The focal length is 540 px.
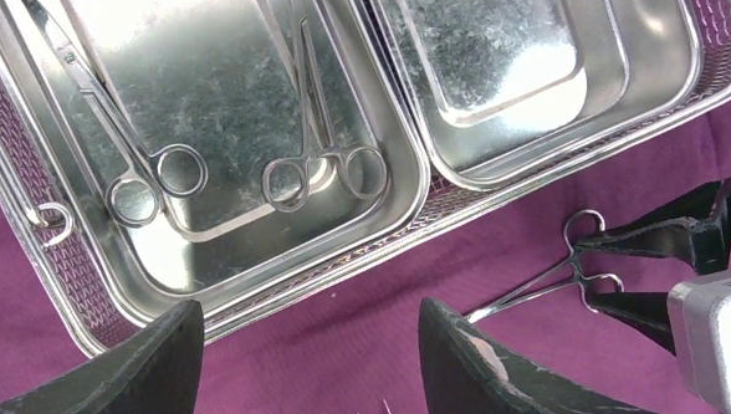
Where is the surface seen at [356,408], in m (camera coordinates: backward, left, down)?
(-0.307, 0.006, 0.117)

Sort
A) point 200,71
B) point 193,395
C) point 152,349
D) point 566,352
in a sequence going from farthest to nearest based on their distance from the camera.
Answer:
point 566,352, point 200,71, point 193,395, point 152,349

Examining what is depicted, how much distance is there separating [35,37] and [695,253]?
0.318 metres

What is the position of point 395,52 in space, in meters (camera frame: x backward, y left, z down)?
(-0.258, -0.013, -0.072)

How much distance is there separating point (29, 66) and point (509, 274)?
283mm

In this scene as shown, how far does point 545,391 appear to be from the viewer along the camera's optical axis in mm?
85

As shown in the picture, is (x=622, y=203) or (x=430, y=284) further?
(x=622, y=203)

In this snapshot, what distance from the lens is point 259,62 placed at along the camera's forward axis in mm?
284

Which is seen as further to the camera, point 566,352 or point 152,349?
point 566,352

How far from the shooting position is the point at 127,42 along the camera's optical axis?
268 millimetres

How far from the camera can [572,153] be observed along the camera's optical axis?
0.278 metres

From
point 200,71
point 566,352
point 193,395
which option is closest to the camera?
point 193,395

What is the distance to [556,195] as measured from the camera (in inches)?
13.20

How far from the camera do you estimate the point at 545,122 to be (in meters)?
0.328

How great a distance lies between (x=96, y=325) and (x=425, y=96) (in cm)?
20.7

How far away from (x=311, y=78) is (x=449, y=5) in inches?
3.47

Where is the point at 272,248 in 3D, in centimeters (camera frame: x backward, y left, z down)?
(-28.8, 5.1, 2.2)

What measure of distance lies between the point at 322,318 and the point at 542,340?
0.139 metres

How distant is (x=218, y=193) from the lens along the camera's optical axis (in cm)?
28.0

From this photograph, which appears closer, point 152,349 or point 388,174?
point 152,349

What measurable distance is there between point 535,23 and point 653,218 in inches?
5.09

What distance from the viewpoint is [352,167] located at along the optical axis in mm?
299

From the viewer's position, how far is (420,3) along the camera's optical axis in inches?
12.08
